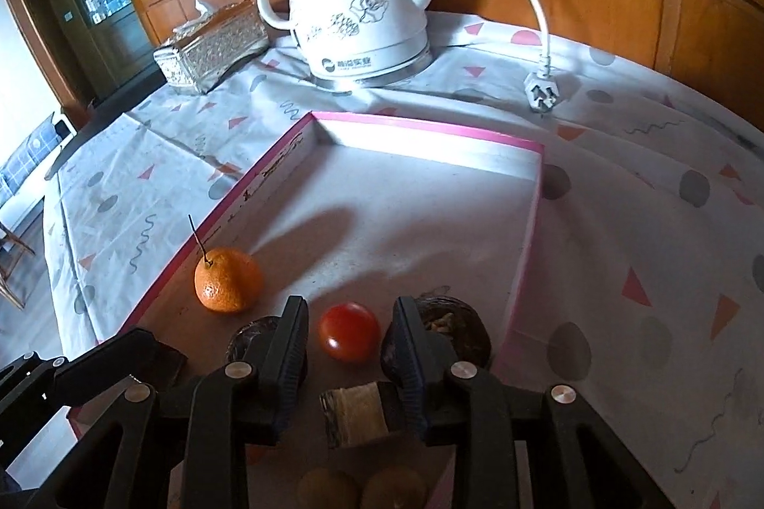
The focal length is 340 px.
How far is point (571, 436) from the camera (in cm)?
4.9
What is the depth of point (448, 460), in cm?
11.5
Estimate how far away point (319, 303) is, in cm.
18.5
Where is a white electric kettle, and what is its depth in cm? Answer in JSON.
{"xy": [363, 11], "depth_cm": 28.7}
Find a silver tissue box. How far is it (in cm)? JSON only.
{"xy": [211, 47], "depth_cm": 45.4}
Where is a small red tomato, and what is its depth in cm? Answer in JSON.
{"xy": [349, 332], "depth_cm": 14.8}
